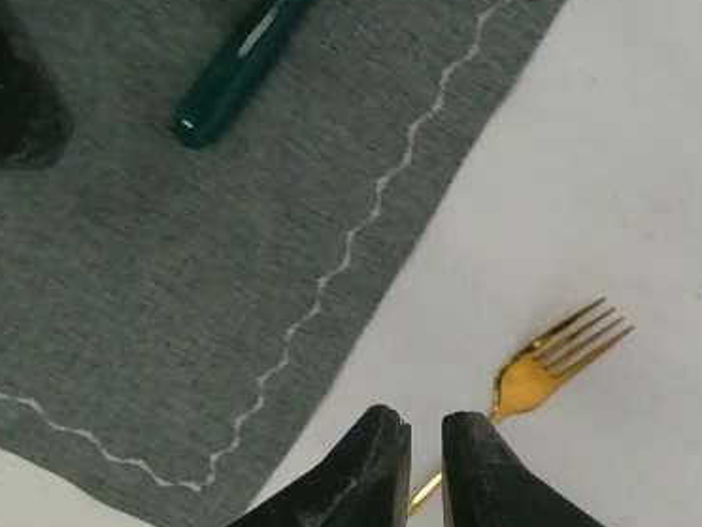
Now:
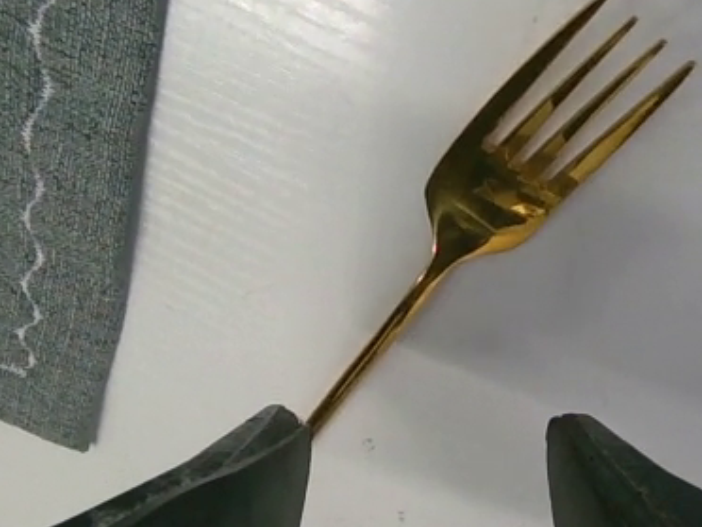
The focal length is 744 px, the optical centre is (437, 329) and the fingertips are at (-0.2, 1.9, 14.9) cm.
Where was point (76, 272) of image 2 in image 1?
[280, 415]
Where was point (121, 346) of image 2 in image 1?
[279, 469]
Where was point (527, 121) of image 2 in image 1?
[554, 346]
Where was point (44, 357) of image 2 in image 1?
[222, 476]
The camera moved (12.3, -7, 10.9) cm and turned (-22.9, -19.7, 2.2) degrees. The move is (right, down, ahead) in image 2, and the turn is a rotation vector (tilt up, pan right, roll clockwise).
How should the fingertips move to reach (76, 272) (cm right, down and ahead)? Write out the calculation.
In image 1: (280, 415)
Lens distortion: small
With the camera's turn undone = (280, 415) rotated by (22.9, 19.7, -2.2) degrees = (539, 110)
Disparity in x = 539 - 76 = 463 px
Pixels from centre = 539 - 437 = 102 px
Depth = (focal length × move right - pixels from centre × move ahead) / disparity = (744 × 12.3 - 102 × 10.9) / 463 = (9151.2 - 1111.8) / 463 = 8039.4 / 463 = 17.4 cm
Right of the camera = (x - centre x) × depth / focal length = (76 - 437) × 17.4 / 744 = -8.4 cm
Down from the camera = (y - centre y) × depth / focal length = (272 - 329) × 17.4 / 744 = -1.3 cm
Offset = (right, down, depth) - fingertips = (-8.4, -1.3, 17.4) - (-0.2, 1.9, 14.9) = (-8.2, -3.2, 2.5) cm
Would closing now pinch that exact spot? no
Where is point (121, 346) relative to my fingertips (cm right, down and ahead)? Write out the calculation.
In image 1: (279, 469)
Lens distortion: small
With the camera's turn undone = (279, 469) rotated by (22.9, 19.7, -2.2) degrees = (541, 166)
Disparity in x = 541 - 121 = 420 px
Pixels from centre = 541 - 437 = 104 px
Depth = (focal length × move right - pixels from centre × move ahead) / disparity = (744 × 12.3 - 104 × 10.9) / 420 = (9151.2 - 1133.6) / 420 = 8017.6 / 420 = 19.1 cm
Right of the camera = (x - centre x) × depth / focal length = (121 - 437) × 19.1 / 744 = -8.1 cm
Down from the camera = (y - centre y) × depth / focal length = (346 - 329) × 19.1 / 744 = 0.4 cm
Offset = (right, down, depth) - fingertips = (-8.1, 0.4, 19.1) - (-0.2, 1.9, 14.9) = (-7.9, -1.5, 4.2) cm
Would closing now pinch that exact spot? no
